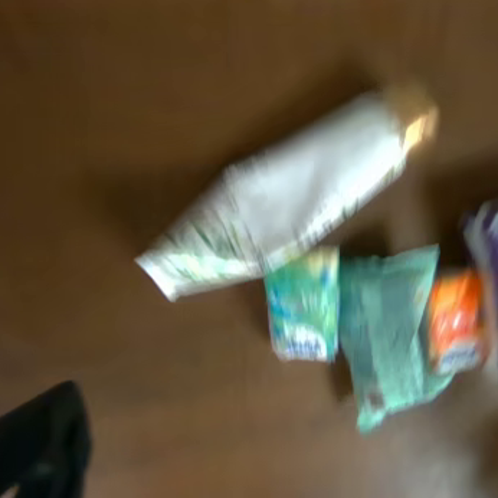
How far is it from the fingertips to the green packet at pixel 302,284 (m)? The separation between the fingertips and the green packet at pixel 302,284 measures 0.218 m.
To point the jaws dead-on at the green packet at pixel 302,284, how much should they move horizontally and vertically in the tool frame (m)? The in-plane displacement from the gripper axis to the green packet at pixel 302,284 amounts to 0.009 m to the left and 0.092 m down.
